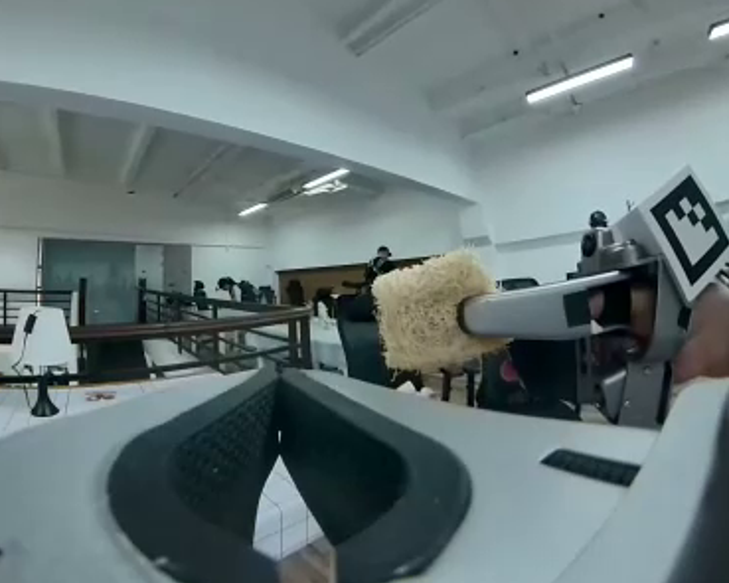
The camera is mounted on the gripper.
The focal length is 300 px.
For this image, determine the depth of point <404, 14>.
2.05 m.
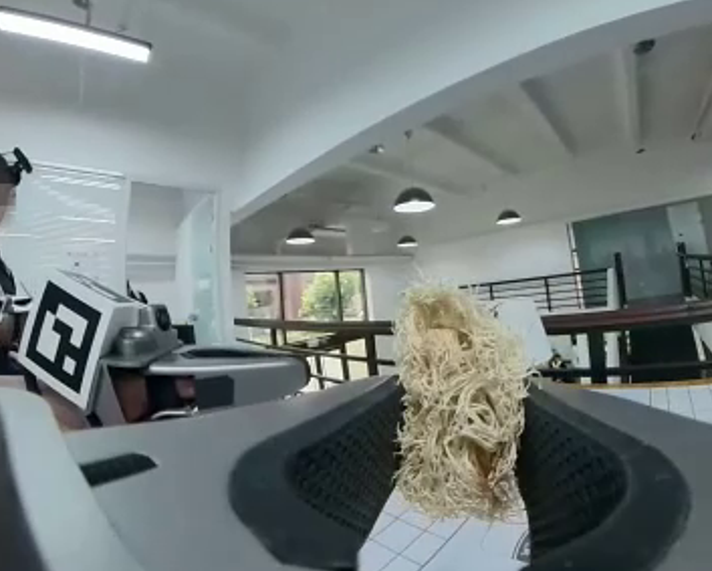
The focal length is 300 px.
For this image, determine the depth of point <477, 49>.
1.12 m.
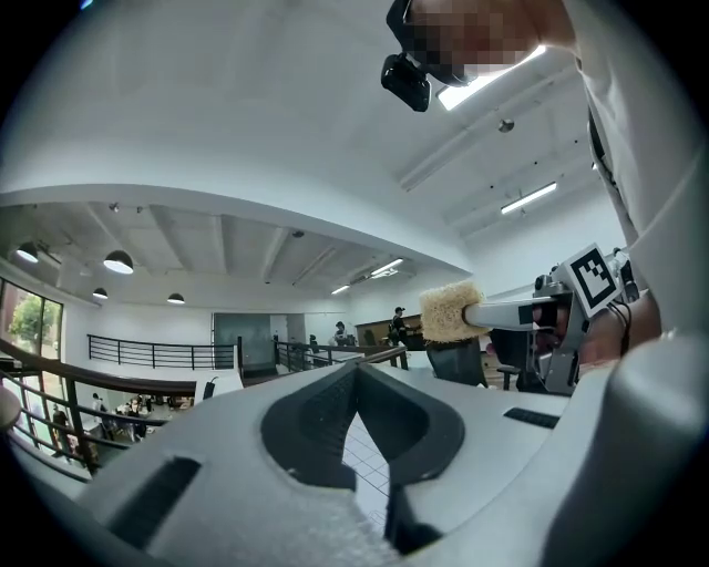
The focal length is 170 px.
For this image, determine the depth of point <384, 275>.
5.41 m.
